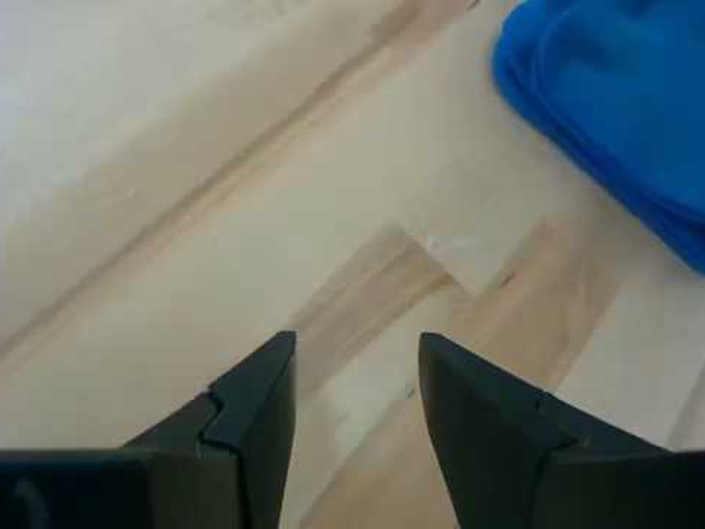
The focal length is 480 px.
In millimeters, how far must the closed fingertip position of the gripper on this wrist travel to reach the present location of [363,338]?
55

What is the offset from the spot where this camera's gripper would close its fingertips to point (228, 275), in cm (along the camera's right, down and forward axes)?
(-4.4, -1.6, 4.9)

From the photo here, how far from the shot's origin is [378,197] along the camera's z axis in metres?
0.184

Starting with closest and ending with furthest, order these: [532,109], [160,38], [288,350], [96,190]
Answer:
[288,350] < [96,190] < [160,38] < [532,109]

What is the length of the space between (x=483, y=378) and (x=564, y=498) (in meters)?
0.027

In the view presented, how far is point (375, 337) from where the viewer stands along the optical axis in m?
0.166

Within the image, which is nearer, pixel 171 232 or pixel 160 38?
pixel 171 232

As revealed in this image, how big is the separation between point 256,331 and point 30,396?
2.71 inches

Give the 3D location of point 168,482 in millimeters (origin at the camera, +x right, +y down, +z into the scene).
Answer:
(-15, 17, 36)

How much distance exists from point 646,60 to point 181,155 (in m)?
0.212

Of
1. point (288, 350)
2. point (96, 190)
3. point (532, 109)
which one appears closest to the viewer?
point (288, 350)

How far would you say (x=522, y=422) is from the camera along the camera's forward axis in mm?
66

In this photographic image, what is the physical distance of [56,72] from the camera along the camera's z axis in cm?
16.5

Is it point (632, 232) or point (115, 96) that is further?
point (632, 232)

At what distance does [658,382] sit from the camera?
7.52 inches

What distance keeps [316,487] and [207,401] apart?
89mm

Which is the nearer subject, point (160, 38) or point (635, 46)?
point (160, 38)

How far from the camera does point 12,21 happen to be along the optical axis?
16.6cm

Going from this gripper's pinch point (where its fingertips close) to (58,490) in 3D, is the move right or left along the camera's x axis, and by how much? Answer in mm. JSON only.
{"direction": "left", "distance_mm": 23}

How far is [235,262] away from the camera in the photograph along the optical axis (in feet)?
0.527

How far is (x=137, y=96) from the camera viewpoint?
0.170 m

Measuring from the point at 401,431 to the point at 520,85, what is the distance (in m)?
0.154

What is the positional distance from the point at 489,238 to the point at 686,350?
0.301ft

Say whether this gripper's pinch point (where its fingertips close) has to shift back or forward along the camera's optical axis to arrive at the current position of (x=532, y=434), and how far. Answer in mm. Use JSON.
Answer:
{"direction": "back", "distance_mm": 46}

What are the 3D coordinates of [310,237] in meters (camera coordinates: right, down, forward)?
(-0.015, -0.010, 0.171)

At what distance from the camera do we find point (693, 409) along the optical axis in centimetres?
19.1

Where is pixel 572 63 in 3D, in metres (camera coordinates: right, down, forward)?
(0.095, -0.087, 0.214)
